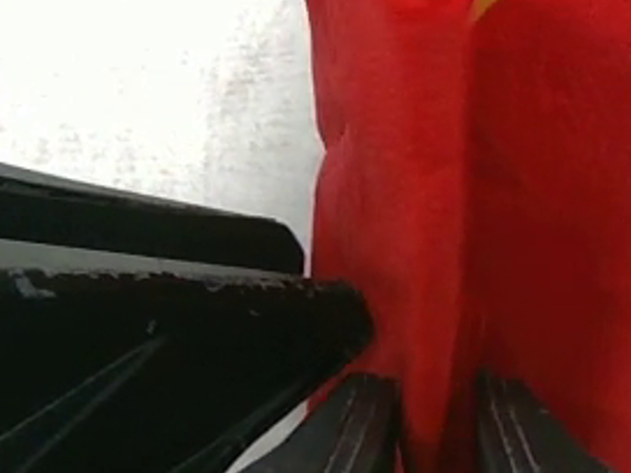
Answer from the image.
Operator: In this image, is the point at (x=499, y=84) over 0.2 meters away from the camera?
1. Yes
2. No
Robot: 2. No
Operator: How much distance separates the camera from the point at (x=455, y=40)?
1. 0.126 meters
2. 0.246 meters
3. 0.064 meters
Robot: 1. 0.126 meters
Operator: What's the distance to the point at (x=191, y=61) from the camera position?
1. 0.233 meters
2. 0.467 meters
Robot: 1. 0.233 meters
